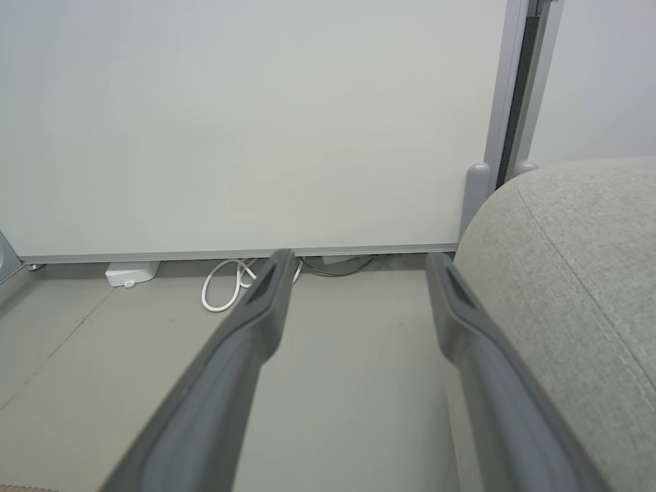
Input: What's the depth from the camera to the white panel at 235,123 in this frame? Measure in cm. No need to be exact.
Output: approximately 54 centimetres
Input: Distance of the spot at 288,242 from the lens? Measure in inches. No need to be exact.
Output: approximately 26 inches
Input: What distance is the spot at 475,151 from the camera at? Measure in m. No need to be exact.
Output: approximately 0.53 metres
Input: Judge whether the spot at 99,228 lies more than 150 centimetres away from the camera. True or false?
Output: false
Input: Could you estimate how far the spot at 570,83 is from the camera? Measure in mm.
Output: approximately 452 millimetres
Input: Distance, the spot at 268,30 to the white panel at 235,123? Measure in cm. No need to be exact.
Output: approximately 15 centimetres
